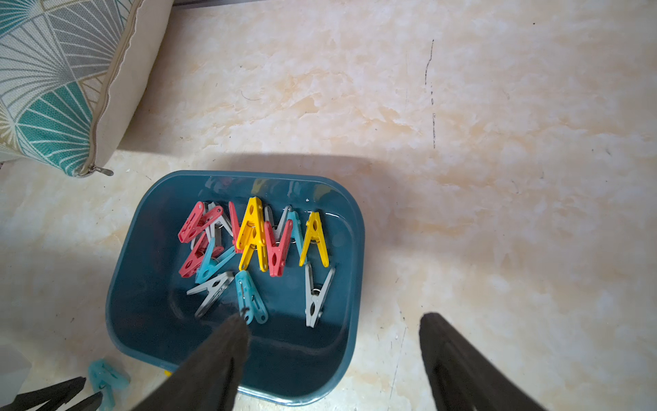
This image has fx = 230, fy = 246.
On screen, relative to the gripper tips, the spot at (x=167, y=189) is higher.
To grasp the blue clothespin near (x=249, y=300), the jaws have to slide left.
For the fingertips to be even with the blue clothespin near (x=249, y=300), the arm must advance 107 mm.
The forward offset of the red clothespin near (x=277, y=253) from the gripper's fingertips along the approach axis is 127 mm.
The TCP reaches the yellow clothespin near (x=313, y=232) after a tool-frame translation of 18 mm to the left, 47 mm down and 143 mm forward.
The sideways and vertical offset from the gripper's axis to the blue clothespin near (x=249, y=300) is 83 mm to the left and 102 mm down.
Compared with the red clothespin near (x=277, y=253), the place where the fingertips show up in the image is lower.
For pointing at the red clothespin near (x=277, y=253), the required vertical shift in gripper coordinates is down.
